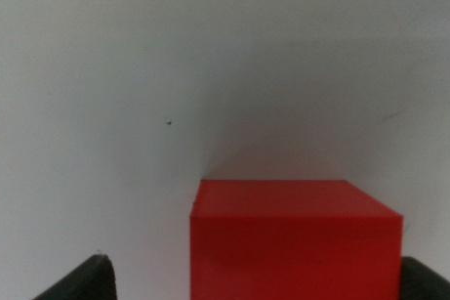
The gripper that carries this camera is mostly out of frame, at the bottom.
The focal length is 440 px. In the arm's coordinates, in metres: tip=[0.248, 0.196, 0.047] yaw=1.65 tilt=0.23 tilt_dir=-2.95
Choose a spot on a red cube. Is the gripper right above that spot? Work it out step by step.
Red cube: pixel (293, 264)
Spot straight below the gripper: (250, 292)
Error right in the picture: about 0.010 m
Error up in the picture: about 0.011 m
Picture right, in the arm's axes = (cos(yaw), sin(yaw)) = (cos(1.65), sin(1.65)) = (-0.079, 0.997)
Picture up, in the arm's axes = (-sin(yaw), cos(yaw)) = (-0.997, -0.079)
Move = error right * picture right + error up * picture up = 0.010 * (-0.079, 0.997) + 0.011 * (-0.997, -0.079) = (-0.012, 0.009) m
Goal = tip + move = (0.248, 0.196) + (-0.012, 0.009) = (0.236, 0.205) m
Length of the move = sqrt((-0.012)^2 + 0.009^2) = 0.015 m
Lined up (within 0.02 m)? 0.015 < 0.02, so yes
